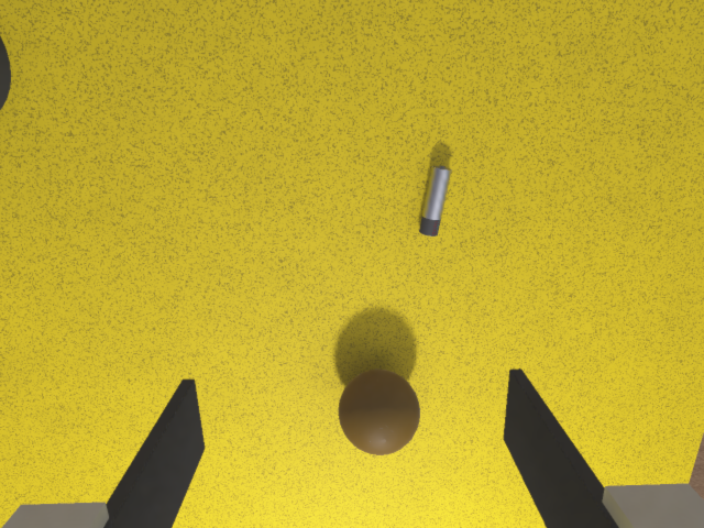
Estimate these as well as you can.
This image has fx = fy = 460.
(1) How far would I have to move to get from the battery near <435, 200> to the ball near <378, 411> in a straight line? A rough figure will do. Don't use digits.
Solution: One hundred sixty-two millimetres
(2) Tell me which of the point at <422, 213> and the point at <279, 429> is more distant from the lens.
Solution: The point at <279, 429>
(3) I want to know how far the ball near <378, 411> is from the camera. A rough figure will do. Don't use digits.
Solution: Three hundred forty-two millimetres
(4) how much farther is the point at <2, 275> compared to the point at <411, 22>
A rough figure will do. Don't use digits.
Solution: Forty-eight millimetres
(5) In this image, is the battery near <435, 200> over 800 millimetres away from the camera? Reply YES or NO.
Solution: NO
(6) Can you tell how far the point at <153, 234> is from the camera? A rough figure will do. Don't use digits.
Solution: Three hundred forty-two millimetres
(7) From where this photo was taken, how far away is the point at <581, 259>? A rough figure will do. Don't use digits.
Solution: Three hundred seventy millimetres
